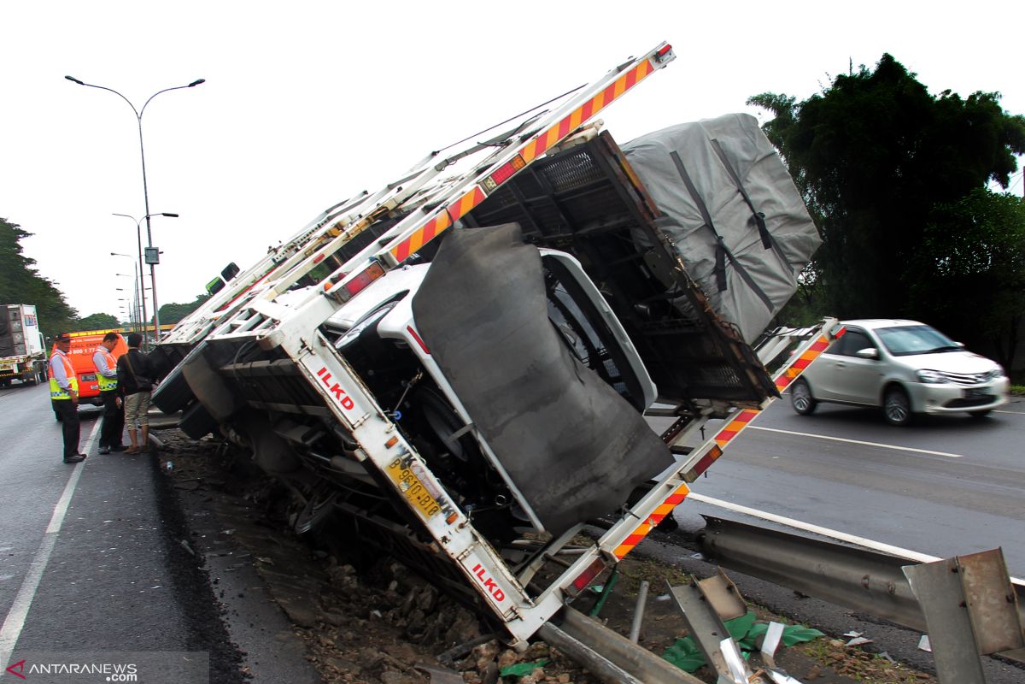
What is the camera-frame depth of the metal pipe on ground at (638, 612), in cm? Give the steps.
Opposite edges: (644, 580), (633, 642)
True size across the view ~ 31.9 cm
Size in the image = sqrt((644 - 633)**2 + (642 - 580)**2) = 63 px
Focal length ~ 780 px
Depth = focal length * true size / size in the image = 780 * 31.9 / 63 = 395.0 cm
